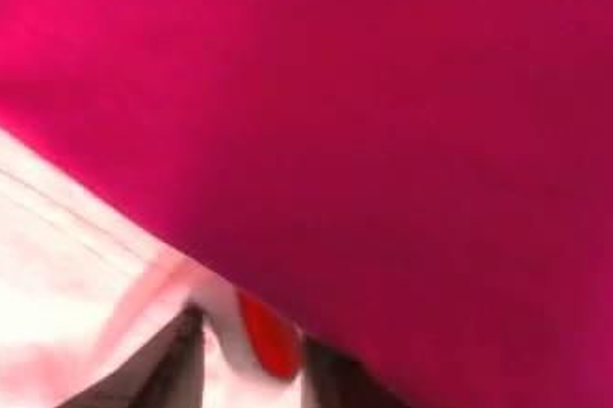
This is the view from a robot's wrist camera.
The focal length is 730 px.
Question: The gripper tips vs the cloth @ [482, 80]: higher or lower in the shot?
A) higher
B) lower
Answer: B) lower

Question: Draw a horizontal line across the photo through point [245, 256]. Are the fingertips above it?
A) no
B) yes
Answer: A) no

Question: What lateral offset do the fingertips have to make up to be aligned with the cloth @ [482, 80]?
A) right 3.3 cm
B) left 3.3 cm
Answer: A) right 3.3 cm

